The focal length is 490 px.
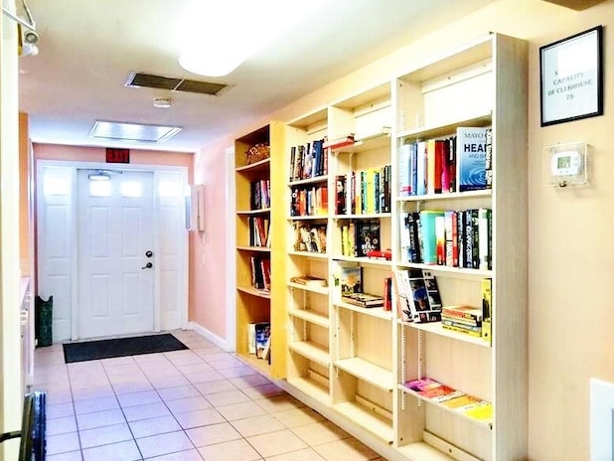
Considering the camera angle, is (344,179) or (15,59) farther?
(344,179)

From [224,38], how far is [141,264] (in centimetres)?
447

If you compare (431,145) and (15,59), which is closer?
(15,59)

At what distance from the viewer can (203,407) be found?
359 centimetres

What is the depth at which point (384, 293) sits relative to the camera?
2.76 metres

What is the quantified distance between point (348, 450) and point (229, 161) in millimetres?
3216

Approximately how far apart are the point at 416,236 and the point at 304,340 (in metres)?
1.64

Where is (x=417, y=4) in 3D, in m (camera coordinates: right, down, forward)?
(0.49, -0.99, 2.14)

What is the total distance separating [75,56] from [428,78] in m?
1.93

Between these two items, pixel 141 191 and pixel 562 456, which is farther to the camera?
pixel 141 191

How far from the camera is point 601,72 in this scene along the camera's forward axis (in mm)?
1751

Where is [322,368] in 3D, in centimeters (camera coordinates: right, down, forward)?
(11, 103, 364)

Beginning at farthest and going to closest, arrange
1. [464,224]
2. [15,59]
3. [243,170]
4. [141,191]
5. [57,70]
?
[141,191] → [243,170] → [57,70] → [464,224] → [15,59]

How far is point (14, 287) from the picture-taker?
1498 mm

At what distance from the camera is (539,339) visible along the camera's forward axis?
6.51 ft

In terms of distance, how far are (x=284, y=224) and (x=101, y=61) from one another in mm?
1593

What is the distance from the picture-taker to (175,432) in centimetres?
314

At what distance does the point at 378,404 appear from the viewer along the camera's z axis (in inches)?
119

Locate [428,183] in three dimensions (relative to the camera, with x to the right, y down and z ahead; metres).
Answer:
(0.58, -0.22, 2.31)

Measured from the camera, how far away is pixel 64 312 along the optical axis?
225 inches

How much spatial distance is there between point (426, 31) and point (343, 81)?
2.73ft

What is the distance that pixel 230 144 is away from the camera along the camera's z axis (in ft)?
16.7

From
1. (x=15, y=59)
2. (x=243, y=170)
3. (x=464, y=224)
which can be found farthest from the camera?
(x=243, y=170)
